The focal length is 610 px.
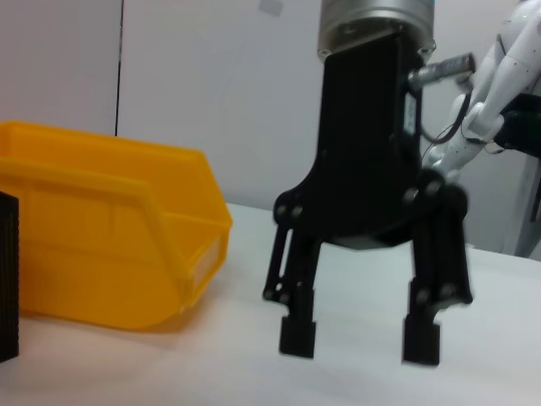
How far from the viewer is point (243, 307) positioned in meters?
0.522

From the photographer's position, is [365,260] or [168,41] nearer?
[365,260]

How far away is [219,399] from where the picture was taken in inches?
15.26

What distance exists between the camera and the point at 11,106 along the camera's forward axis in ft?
2.640

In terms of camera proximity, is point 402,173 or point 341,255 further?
point 341,255

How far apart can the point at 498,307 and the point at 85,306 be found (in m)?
0.389

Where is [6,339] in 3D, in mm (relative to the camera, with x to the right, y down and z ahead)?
(-170, 88, 394)

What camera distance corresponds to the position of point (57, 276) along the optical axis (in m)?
0.445

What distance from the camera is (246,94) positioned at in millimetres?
828

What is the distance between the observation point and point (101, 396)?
14.75 inches

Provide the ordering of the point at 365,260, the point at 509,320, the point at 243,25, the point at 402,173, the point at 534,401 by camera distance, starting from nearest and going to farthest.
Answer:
the point at 402,173, the point at 534,401, the point at 509,320, the point at 365,260, the point at 243,25

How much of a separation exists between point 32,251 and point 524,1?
182.3 cm

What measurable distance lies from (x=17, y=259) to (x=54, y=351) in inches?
2.97

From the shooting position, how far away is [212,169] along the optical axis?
33.90 inches

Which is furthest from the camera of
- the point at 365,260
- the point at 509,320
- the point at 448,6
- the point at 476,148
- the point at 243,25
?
the point at 448,6

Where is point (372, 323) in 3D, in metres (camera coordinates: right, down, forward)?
(0.087, 0.104, 0.524)

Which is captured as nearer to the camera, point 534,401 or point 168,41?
point 534,401

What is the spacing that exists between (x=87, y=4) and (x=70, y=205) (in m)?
0.420

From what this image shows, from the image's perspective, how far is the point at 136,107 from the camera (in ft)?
2.787

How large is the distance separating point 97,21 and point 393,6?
0.552m

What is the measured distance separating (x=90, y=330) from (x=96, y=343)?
20 mm

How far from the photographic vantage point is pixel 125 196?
1.362ft

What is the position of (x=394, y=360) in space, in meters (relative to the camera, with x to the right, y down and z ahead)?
(0.094, 0.120, 0.466)
